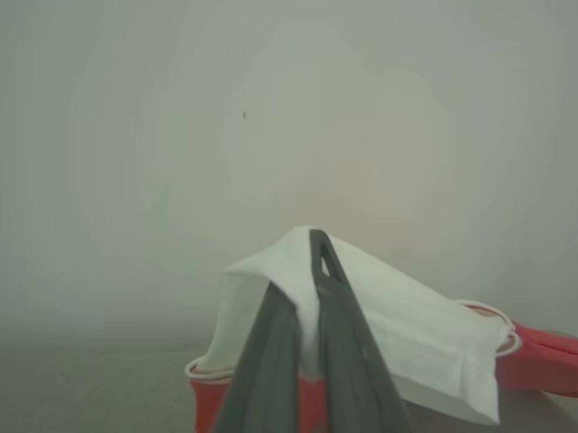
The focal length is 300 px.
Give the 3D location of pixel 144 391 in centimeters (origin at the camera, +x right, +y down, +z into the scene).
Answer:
(-12.7, 15.4, 24.8)

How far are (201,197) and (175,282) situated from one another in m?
0.139

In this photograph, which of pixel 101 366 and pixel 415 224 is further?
pixel 415 224

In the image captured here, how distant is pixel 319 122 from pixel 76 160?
1.010ft

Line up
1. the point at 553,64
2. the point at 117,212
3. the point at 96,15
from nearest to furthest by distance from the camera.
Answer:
the point at 96,15, the point at 117,212, the point at 553,64

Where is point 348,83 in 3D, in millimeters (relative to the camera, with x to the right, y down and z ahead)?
(79, -179, 396)

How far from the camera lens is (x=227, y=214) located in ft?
1.378

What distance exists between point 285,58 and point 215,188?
189 mm

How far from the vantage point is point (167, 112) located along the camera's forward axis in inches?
14.10

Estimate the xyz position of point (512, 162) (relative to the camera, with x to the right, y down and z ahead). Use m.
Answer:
(0.399, -0.098, 0.506)

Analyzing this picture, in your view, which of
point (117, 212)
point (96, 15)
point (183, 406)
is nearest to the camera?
point (183, 406)

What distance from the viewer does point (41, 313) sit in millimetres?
402

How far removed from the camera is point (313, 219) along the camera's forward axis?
453 millimetres

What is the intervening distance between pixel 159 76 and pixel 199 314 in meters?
0.341

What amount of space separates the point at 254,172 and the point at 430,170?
287mm

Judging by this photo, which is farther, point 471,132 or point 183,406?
point 471,132

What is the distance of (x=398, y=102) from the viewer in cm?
42.1

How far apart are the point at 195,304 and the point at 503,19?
0.624m

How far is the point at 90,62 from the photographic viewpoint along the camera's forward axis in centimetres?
32.4

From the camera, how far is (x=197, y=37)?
340mm

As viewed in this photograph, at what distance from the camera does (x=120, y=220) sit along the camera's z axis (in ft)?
1.270

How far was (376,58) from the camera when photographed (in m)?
0.393

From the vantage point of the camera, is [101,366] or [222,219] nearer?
[101,366]
